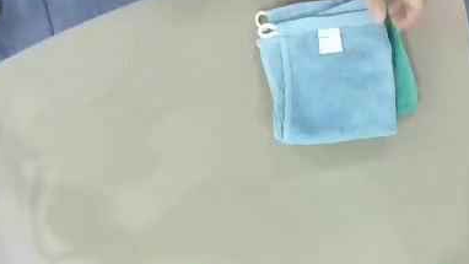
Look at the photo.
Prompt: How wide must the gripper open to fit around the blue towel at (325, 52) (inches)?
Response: 6.8 inches

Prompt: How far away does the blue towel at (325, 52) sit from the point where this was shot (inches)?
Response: 23.6 inches

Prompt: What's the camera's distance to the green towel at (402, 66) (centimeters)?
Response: 58.3 centimeters

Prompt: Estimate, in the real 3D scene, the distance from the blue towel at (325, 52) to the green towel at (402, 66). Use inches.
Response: 4.2 inches

